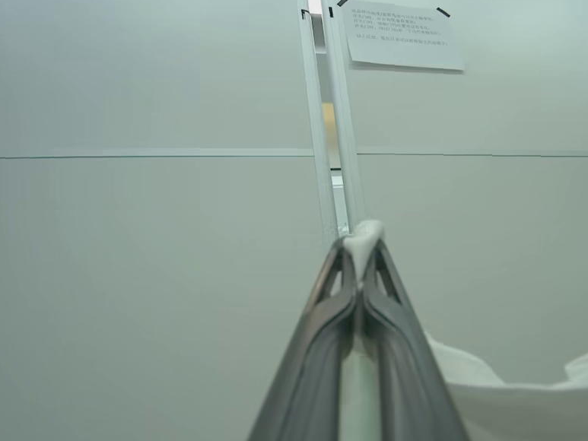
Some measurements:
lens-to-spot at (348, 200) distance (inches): 26.7
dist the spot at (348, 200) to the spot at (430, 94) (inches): 13.9
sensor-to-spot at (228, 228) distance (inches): 27.0
